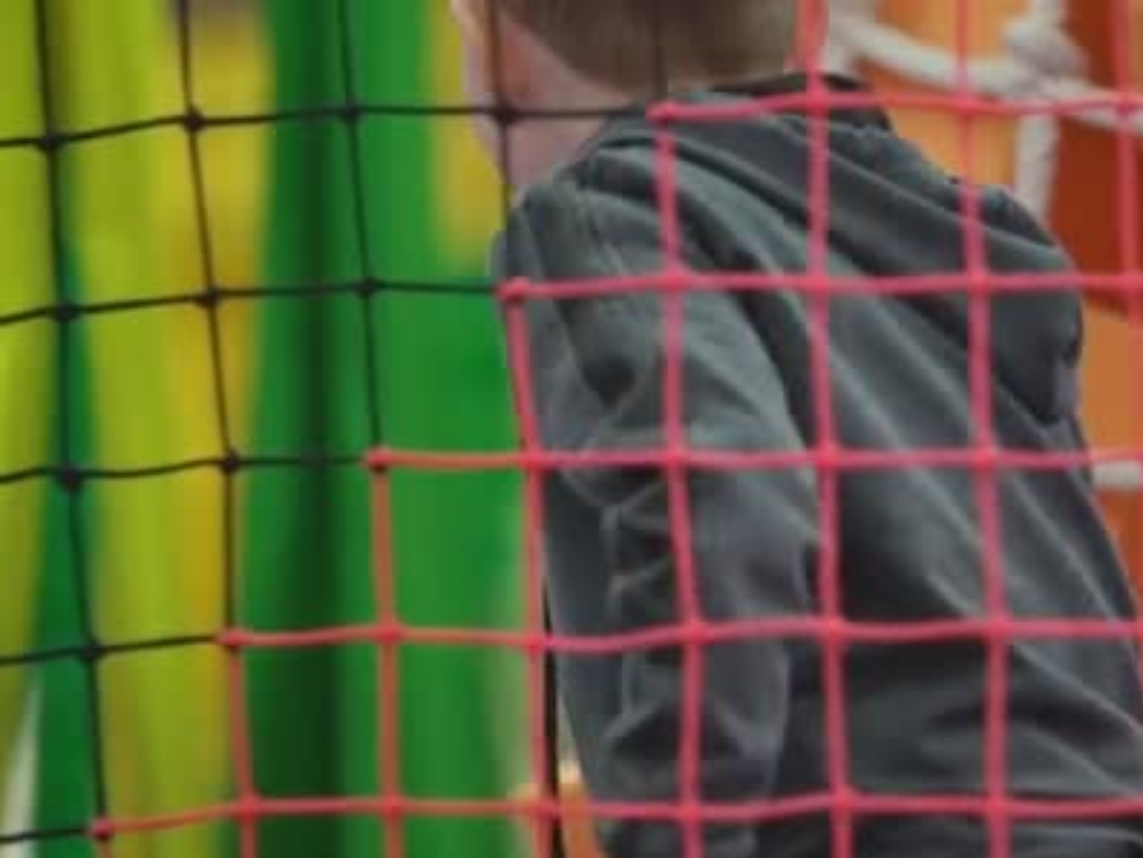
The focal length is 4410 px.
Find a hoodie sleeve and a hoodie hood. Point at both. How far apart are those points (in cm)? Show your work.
Hoodie sleeve: at (646, 542), depth ≈ 203.6 cm
Hoodie hood: at (888, 220), depth ≈ 214.8 cm
Offset across the image ≈ 19.2 cm
Depth offset = 214.8 - 203.6 = 11.2 cm
Total distance = sqrt(offset across the image^2 + depth offset^2) = sqrt(19.2^2 + 11.2^2) = 22.2 cm
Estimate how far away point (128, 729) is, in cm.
251.5
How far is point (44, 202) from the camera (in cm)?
244.3
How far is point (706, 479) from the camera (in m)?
1.996
